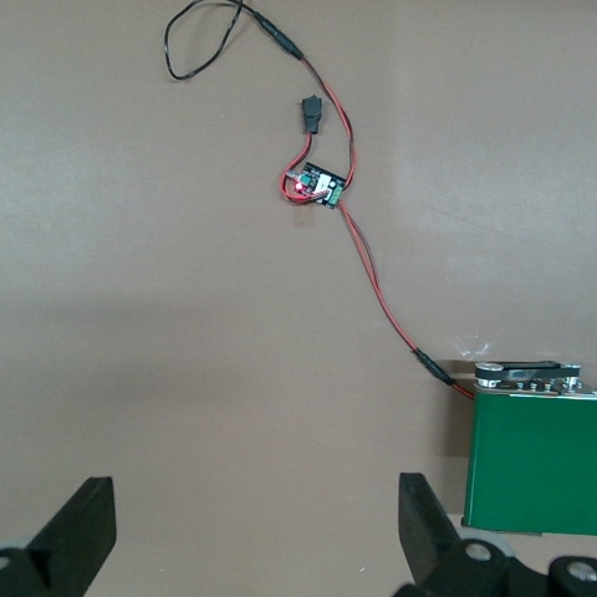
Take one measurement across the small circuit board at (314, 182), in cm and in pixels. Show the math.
Real size ~ 4.9 cm
Edge pixels: (300, 175), (340, 195)
Size in the image = sqrt((340 - 300)**2 + (195 - 175)**2) = 45 px
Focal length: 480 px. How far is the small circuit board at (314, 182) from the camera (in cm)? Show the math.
Distance = focal length * real size / size in the image = 480 * 4.9 / 45 = 52.3 cm
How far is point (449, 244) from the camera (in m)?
0.543
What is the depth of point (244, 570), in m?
0.596
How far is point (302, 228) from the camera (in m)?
0.545
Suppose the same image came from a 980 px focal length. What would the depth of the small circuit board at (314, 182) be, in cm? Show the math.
Distance = focal length * real size / size in the image = 980 * 4.9 / 45 = 106.7 cm
